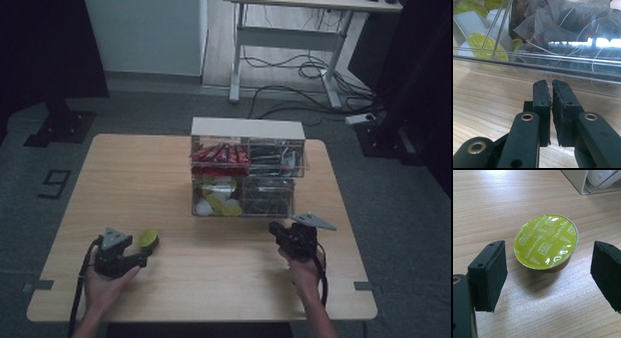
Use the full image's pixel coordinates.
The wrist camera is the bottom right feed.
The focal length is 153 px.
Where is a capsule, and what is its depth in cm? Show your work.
Pixel: (545, 241)
Endpoints: (514, 242), (577, 242)
Apparent size = 577 - 514 = 63 px
Real size ≈ 5.2 cm
Distance = focal length · real size / apparent size = 153 · 5.2 / 63 = 12.6 cm
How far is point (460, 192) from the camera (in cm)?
19.1
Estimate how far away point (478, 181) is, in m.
0.208
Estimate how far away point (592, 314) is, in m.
0.130
